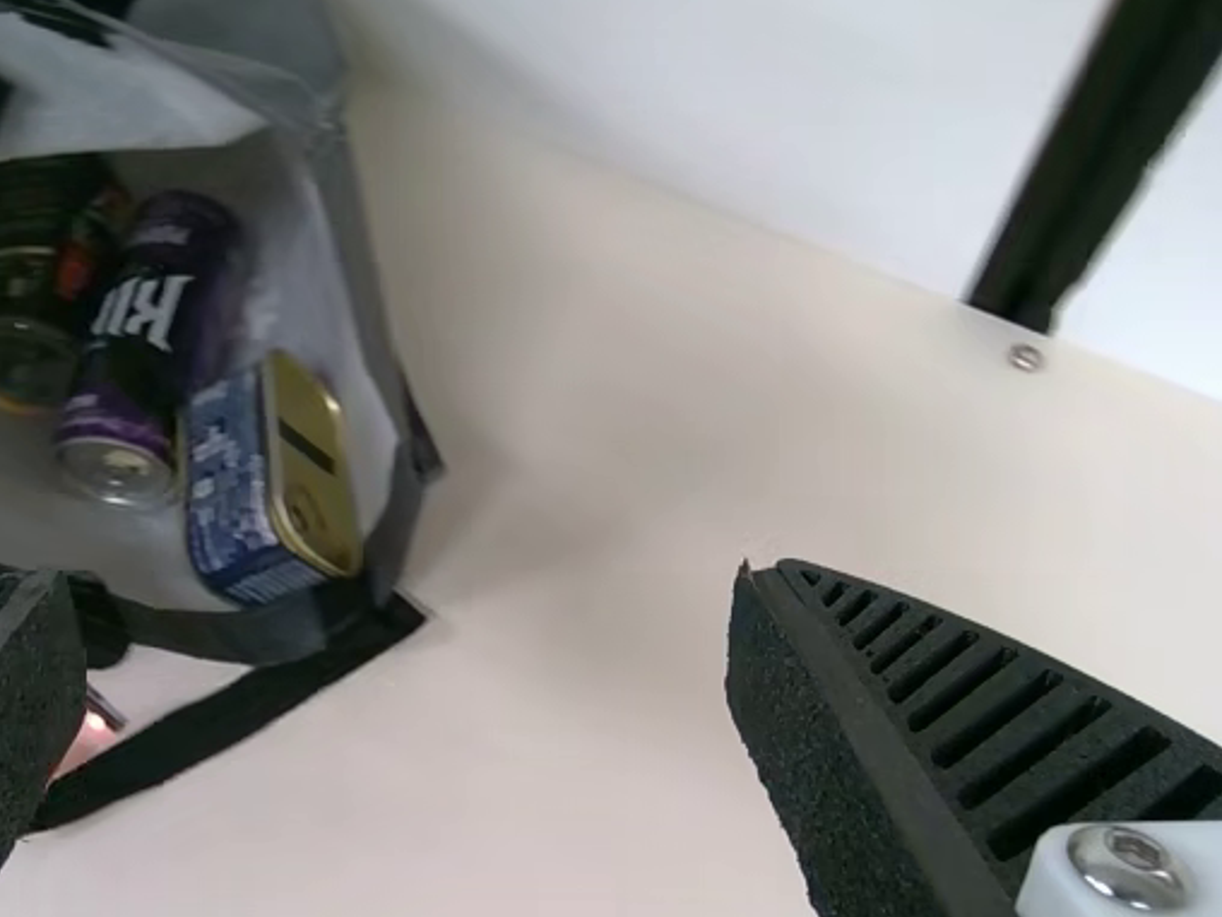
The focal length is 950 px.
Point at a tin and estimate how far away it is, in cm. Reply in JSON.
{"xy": [270, 497], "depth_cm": 35.5}
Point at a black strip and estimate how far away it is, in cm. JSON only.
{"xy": [1163, 39], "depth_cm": 32.2}
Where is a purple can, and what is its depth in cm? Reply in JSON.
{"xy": [169, 309], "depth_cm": 42.0}
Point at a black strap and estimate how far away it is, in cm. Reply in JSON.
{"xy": [217, 723], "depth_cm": 37.3}
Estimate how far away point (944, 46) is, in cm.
36.7
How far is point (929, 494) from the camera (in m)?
0.396
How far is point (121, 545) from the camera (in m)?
0.405
